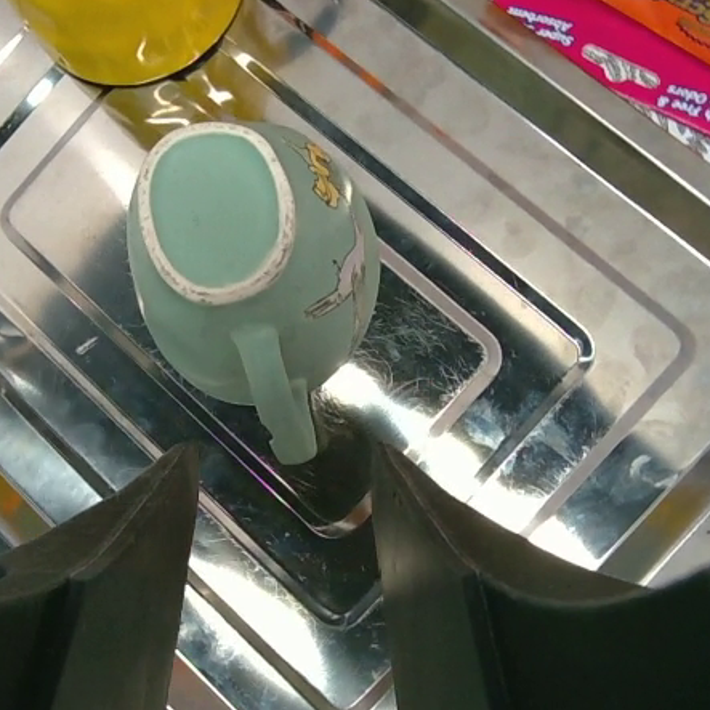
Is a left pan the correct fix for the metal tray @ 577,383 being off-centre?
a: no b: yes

a

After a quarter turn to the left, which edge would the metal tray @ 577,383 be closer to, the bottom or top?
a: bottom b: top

b

